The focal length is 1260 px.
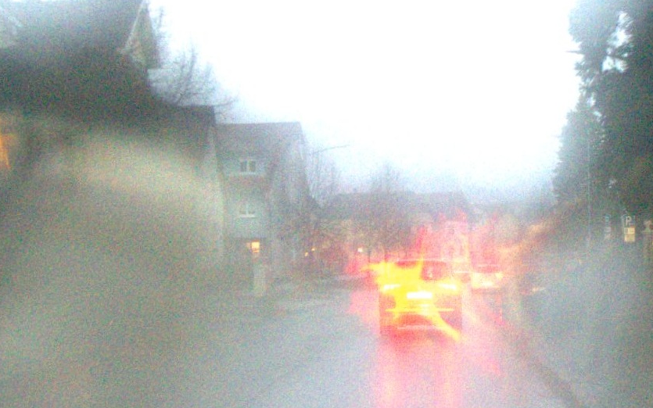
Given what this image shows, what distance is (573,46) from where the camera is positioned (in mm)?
19158

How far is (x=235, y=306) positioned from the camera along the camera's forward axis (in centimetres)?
4431

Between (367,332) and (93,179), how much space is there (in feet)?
31.2

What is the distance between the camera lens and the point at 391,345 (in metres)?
26.3

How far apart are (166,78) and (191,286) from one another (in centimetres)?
2667

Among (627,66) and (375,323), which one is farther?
(375,323)

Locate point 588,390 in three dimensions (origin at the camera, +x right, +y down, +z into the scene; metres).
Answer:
(2.98, 2.02, 14.19)

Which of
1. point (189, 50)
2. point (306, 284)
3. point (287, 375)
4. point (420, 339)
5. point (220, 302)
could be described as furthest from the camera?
point (306, 284)

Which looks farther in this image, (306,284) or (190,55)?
(306,284)

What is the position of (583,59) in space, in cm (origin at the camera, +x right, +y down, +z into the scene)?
(396, -213, 1942)

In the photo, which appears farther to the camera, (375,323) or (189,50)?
(189,50)

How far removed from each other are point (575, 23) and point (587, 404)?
6.97m

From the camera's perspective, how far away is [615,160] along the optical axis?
19.0 m

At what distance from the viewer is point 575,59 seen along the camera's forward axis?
1906cm

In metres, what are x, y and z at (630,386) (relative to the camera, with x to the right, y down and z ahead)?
(3.53, 2.02, 14.41)

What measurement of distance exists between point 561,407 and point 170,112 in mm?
20072

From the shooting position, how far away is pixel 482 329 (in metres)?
26.5

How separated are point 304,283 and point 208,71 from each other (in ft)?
87.6

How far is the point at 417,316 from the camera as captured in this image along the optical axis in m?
26.3

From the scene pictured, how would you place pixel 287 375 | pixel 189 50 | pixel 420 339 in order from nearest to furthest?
pixel 287 375 → pixel 420 339 → pixel 189 50

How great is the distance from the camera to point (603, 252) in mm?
52007

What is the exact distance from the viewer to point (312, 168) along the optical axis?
230 ft

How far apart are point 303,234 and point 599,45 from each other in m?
51.6
